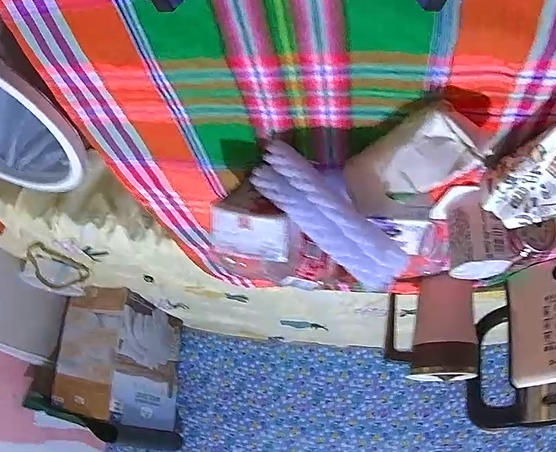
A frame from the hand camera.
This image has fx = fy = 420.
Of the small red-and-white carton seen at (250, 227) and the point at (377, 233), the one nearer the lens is the point at (377, 233).
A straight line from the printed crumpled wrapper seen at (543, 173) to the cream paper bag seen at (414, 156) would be 10.4 centimetres long.
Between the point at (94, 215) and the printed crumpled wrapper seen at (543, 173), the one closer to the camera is the printed crumpled wrapper seen at (543, 173).
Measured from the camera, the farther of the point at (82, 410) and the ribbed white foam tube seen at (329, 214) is the point at (82, 410).
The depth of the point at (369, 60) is 19.5 centimetres.
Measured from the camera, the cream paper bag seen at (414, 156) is 21.6 centimetres away.
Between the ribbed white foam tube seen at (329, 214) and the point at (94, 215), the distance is 69.8 centimetres.
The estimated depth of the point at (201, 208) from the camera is 40.0 centimetres.
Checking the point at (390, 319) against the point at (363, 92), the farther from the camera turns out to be the point at (390, 319).
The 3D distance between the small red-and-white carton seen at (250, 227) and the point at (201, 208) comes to 14.0 centimetres.
